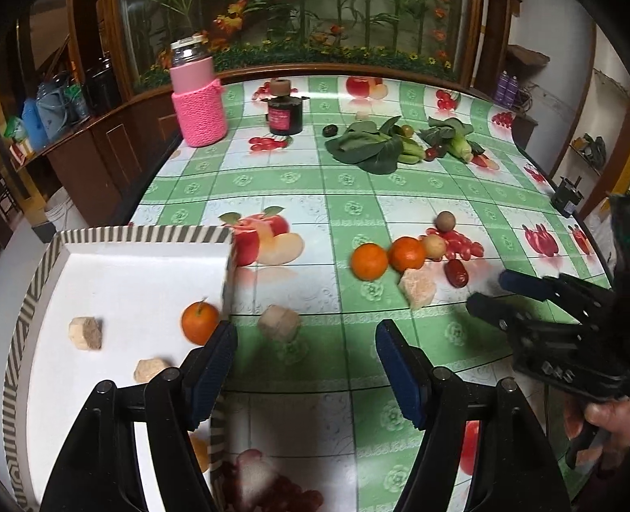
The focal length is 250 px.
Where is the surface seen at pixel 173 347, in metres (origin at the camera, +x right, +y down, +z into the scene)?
(-0.104, 0.068, 0.155)

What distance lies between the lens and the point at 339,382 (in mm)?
154

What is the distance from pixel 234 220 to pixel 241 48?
1.123 metres

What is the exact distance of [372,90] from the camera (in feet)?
1.410

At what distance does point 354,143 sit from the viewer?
313mm

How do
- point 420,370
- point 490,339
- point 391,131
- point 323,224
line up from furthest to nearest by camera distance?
1. point 391,131
2. point 323,224
3. point 490,339
4. point 420,370

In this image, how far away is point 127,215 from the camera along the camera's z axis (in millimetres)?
242

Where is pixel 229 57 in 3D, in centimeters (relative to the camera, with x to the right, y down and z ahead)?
(-38.0, -91.5, 82.6)

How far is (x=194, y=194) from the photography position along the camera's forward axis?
0.890 feet

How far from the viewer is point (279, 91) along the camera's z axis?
31.0 centimetres

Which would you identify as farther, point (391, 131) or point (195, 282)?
point (391, 131)

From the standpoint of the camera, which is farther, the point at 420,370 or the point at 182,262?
the point at 182,262

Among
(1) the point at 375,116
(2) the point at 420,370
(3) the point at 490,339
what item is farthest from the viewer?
(1) the point at 375,116

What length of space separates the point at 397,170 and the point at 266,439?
0.329m

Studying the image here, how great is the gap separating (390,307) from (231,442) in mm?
156

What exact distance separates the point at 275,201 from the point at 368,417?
0.222 metres

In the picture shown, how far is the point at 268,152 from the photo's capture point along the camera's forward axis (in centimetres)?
32.9

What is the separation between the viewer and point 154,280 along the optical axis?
0.612 ft

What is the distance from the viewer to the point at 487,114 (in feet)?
1.431

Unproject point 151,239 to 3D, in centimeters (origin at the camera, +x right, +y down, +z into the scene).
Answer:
(-14.6, -1.5, 18.9)

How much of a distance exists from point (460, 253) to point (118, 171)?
4.866 ft

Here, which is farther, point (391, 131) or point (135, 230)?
point (391, 131)

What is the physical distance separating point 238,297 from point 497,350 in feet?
0.750
